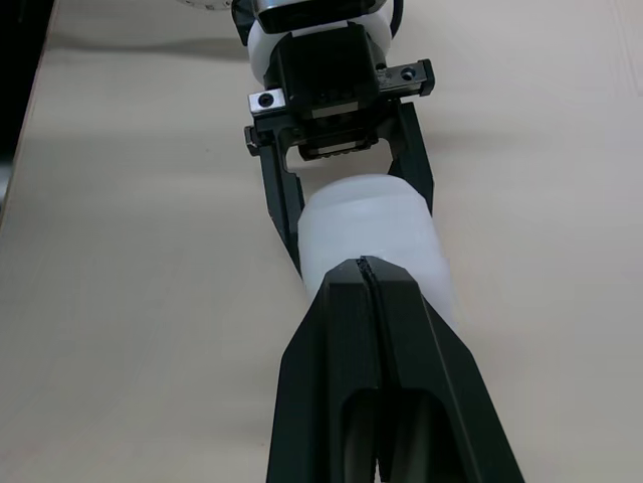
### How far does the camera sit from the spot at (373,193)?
13 cm.

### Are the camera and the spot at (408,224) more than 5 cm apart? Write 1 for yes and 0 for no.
1

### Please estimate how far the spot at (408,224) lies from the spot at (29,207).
22 cm.

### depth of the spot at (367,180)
13 cm.

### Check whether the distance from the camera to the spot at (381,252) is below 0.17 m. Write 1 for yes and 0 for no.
1

